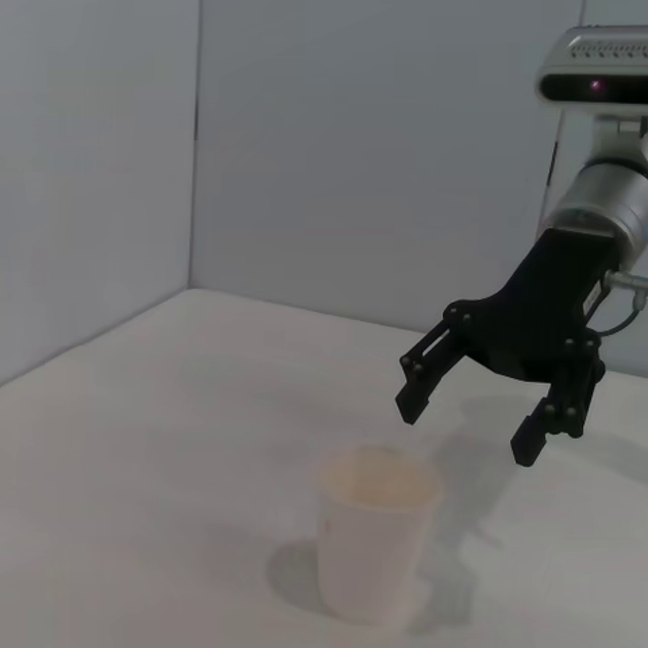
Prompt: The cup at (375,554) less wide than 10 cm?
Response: Yep

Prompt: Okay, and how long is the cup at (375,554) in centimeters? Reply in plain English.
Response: The estimate for the length of the cup at (375,554) is 10 cm.

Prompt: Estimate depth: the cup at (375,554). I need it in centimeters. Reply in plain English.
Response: The picture puts the cup at (375,554) at a depth of 44 cm.

